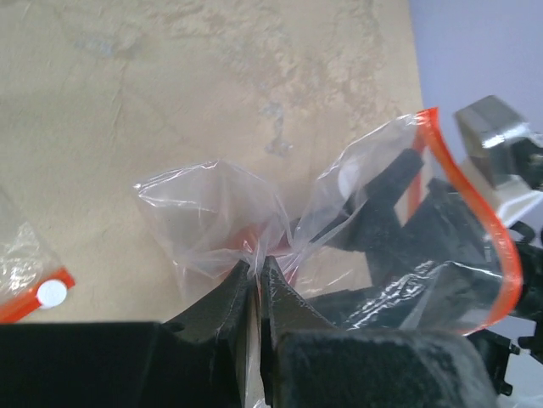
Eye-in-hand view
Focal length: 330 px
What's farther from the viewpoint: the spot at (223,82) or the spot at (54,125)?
the spot at (223,82)
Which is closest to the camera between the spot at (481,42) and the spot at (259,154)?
the spot at (259,154)
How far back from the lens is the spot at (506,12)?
47 centimeters
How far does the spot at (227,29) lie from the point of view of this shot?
29 centimeters
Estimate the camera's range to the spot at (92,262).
22 centimeters
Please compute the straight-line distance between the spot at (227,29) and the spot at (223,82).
5 centimeters
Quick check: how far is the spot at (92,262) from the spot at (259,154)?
17 centimeters
